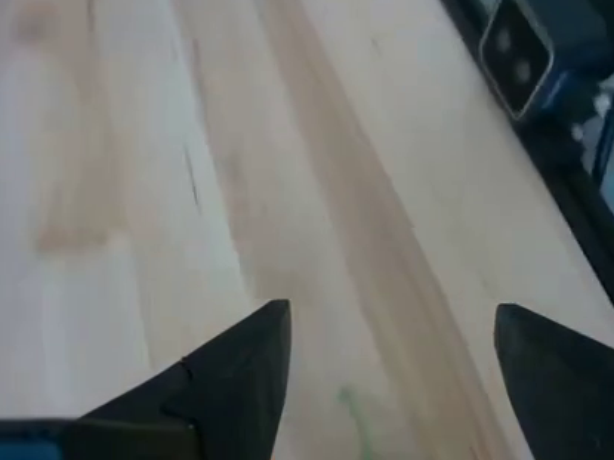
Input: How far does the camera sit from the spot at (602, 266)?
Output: 194 millimetres
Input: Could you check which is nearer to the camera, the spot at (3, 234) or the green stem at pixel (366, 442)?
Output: The green stem at pixel (366, 442)
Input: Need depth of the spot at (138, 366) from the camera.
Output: 204 millimetres
